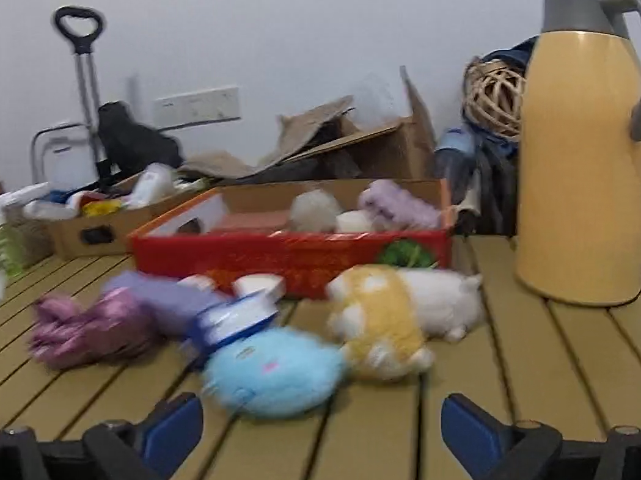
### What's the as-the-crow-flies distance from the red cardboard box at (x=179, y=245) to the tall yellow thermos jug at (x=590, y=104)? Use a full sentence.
In the real scene, the red cardboard box at (x=179, y=245) and the tall yellow thermos jug at (x=590, y=104) are separated by 40.3 cm, point to point.

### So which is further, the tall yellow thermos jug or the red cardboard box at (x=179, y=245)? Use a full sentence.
In terms of distance to the camera, between the tall yellow thermos jug and the red cardboard box at (x=179, y=245) the larger belongs to the red cardboard box.

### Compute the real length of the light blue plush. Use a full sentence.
The longest measurement of the light blue plush is around 9.0 cm.

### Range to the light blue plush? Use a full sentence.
Seen from the camera, the light blue plush lies at a depth of 27.3 cm.

